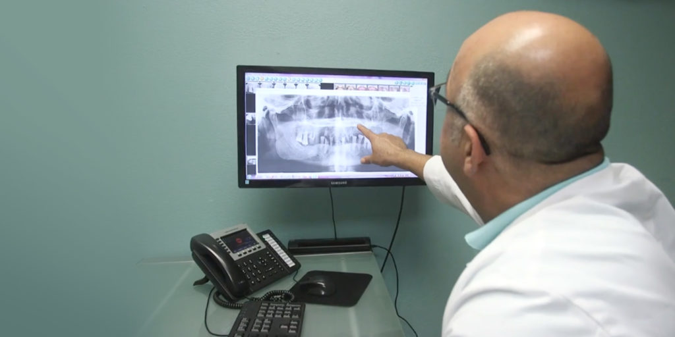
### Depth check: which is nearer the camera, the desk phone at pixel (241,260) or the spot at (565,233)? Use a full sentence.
Depth-wise, of the desk phone at pixel (241,260) and the spot at (565,233), the nearer is the spot at (565,233).

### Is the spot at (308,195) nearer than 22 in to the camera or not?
No.

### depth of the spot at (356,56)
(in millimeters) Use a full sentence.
In this image, the depth of the spot at (356,56) is roughly 1098 mm.

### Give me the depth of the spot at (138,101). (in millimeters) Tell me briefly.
The spot at (138,101) sits 1049 mm from the camera.

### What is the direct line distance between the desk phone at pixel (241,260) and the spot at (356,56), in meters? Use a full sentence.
Between the desk phone at pixel (241,260) and the spot at (356,56), the distance is 0.534 m.

